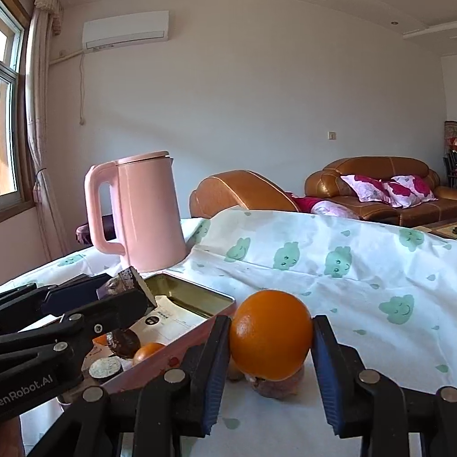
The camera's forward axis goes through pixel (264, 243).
[request] What are the coordinates, in inches, of the pink kettle in a camera-centered frame with axes x right, y down, z forward?
[reply] (-8.4, -0.6, 18.6)
